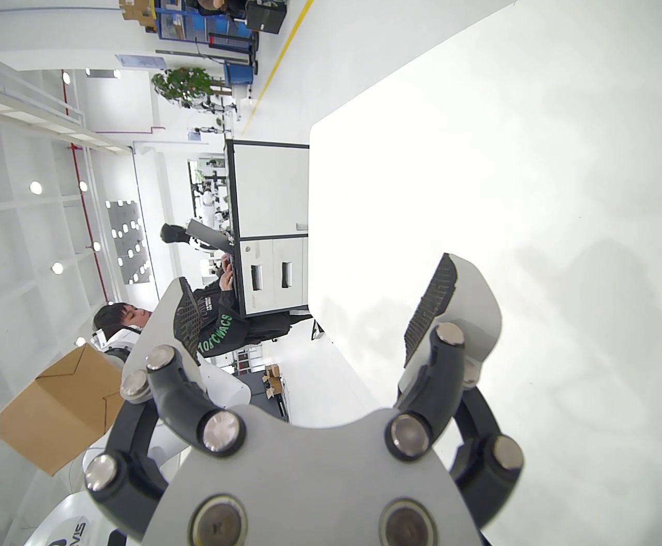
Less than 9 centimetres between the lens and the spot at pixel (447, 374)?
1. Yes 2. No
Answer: 1. Yes
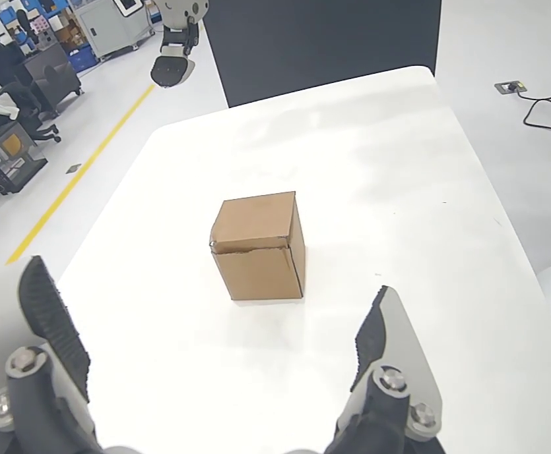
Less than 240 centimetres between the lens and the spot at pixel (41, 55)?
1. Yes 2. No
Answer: 2. No
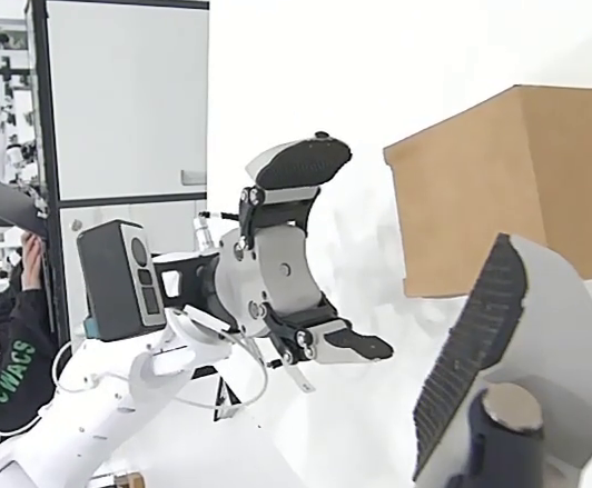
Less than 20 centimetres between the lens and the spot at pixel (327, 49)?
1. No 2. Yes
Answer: 1. No
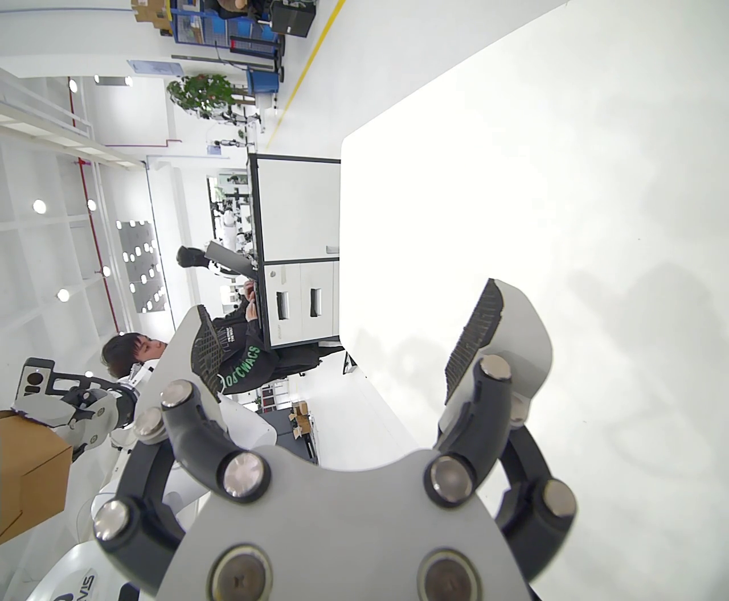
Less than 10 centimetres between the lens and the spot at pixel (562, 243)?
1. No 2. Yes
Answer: 1. No
